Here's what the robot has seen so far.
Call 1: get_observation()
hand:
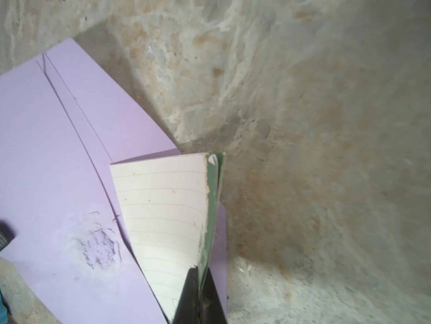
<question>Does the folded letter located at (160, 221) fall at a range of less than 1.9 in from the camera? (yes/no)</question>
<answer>no</answer>
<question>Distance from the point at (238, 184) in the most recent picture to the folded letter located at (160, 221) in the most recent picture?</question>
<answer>~2.0 in</answer>
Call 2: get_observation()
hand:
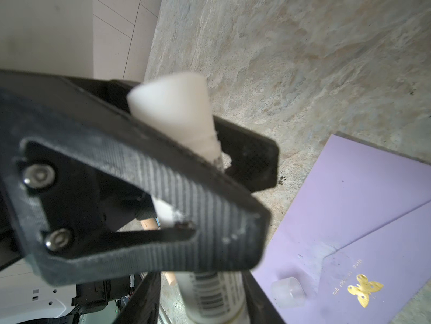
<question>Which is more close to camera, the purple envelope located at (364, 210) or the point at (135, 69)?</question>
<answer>the purple envelope located at (364, 210)</answer>
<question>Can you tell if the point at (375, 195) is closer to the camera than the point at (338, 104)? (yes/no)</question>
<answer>yes</answer>
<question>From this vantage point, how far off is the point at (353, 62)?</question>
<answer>~8.6 in</answer>
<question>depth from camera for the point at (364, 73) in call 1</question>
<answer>~3.2 in</answer>
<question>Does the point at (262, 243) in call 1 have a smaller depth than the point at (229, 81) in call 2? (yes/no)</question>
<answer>yes</answer>
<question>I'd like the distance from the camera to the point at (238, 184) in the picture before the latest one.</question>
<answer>~4.0 in</answer>
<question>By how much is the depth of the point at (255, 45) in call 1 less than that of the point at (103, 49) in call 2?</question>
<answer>17.8 in</answer>
